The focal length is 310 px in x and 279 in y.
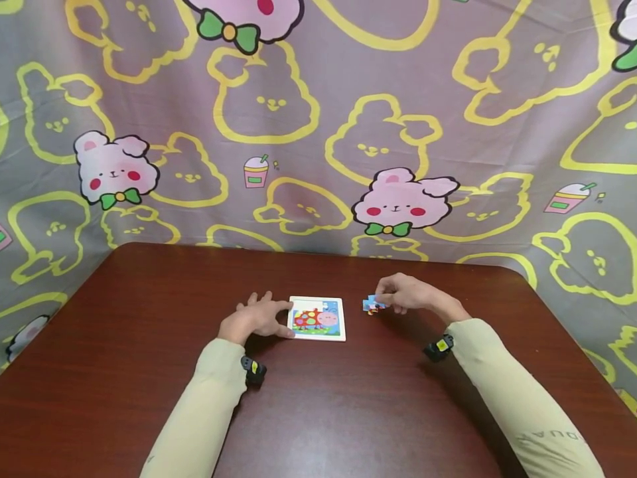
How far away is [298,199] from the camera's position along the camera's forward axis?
27.99 inches

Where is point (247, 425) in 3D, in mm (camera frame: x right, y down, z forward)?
(-103, 301, 445)

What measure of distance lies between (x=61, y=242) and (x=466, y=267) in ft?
2.952

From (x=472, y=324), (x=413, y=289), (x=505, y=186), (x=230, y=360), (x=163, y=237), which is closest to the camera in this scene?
(x=230, y=360)

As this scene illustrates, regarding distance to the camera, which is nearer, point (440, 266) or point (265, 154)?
point (265, 154)

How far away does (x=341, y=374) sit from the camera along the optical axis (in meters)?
0.529

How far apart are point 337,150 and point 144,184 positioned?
1.423 feet

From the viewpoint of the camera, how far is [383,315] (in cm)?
64.2

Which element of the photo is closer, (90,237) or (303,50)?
(303,50)

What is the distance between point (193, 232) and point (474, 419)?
2.243 ft

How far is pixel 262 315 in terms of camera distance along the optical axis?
50.6 cm

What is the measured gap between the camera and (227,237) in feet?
2.541

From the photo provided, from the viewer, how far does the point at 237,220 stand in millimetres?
736

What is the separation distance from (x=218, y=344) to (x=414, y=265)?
54.1 cm

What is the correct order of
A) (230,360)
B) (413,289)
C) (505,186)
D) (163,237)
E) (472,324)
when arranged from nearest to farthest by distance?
(230,360), (472,324), (413,289), (505,186), (163,237)

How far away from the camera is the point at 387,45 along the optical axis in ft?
1.562

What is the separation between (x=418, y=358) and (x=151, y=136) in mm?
685

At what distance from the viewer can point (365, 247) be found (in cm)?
78.5

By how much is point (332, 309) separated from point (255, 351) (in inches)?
7.12

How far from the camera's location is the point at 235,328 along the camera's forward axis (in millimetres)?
458

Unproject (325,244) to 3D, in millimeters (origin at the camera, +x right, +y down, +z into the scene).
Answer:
(15, 16, 799)

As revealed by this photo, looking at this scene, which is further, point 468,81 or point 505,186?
point 505,186

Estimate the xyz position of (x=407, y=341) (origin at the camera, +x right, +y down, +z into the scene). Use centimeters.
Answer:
(16.2, 20.9, 59.7)
